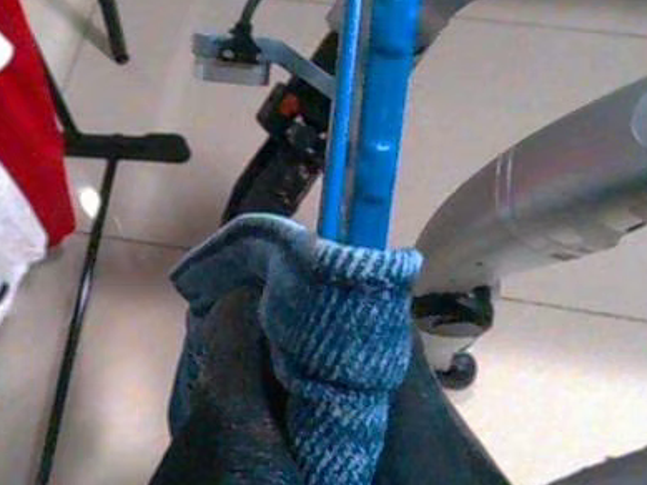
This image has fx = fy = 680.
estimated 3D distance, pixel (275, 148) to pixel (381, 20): 36.8 centimetres
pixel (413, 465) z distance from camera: 6.2 centimetres
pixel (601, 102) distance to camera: 46.1 centimetres
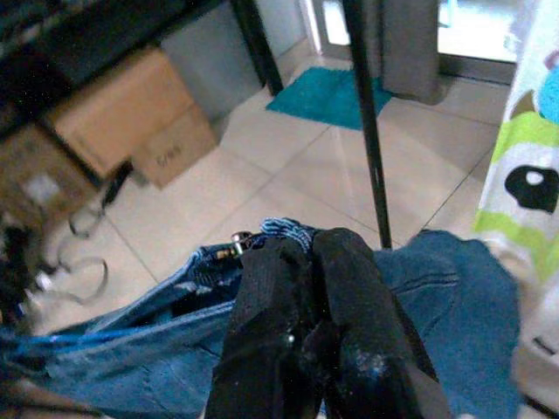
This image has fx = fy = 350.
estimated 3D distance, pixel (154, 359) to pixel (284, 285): 10.3 centimetres
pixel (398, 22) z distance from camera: 111.4 centimetres
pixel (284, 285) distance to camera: 6.8 centimetres
